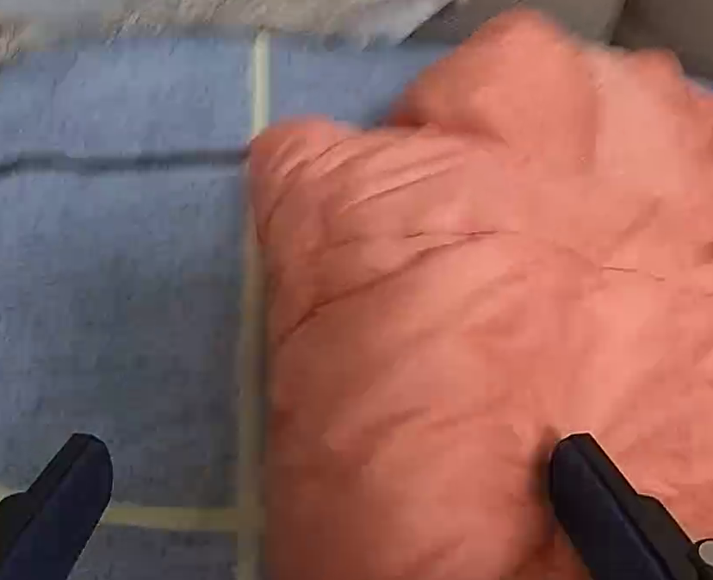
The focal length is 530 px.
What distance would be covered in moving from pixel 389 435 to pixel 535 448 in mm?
32

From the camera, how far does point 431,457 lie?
100 millimetres

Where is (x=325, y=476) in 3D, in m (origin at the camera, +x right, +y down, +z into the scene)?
(-0.006, 0.038, 0.105)

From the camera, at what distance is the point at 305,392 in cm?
11.7

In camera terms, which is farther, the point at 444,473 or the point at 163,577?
the point at 163,577

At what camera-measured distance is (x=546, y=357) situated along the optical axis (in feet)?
0.386

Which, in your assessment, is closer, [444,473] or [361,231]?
[444,473]

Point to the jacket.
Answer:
(593,314)

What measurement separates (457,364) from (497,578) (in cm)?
4.5

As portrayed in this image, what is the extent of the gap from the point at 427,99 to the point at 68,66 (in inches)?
8.11

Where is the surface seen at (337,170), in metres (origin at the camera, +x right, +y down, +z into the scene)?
(-0.005, -0.033, 0.142)

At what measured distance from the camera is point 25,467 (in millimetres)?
150

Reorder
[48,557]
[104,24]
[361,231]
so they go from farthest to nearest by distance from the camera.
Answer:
[104,24] → [361,231] → [48,557]

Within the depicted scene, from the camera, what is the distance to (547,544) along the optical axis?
9.3 centimetres

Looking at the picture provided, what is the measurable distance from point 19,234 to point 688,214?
28.9cm

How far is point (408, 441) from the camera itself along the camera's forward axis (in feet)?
0.333

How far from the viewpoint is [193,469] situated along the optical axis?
15.6 centimetres

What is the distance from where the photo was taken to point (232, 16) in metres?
0.249
